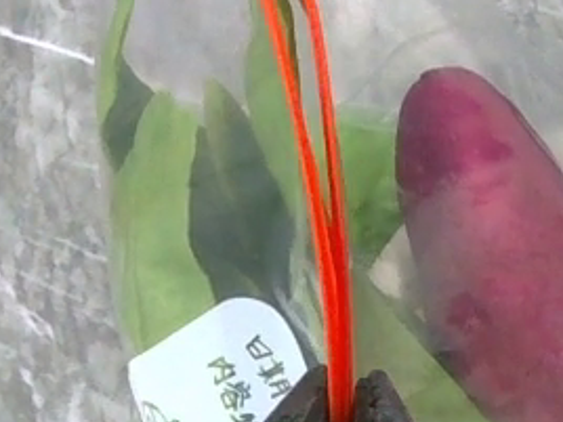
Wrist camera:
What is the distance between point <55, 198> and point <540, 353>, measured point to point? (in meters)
0.262 m
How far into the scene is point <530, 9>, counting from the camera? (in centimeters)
34.2 cm
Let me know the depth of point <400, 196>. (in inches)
7.2 in
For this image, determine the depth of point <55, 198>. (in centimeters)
39.3 cm
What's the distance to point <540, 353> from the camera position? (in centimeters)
17.9 cm
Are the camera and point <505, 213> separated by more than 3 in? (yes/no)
yes
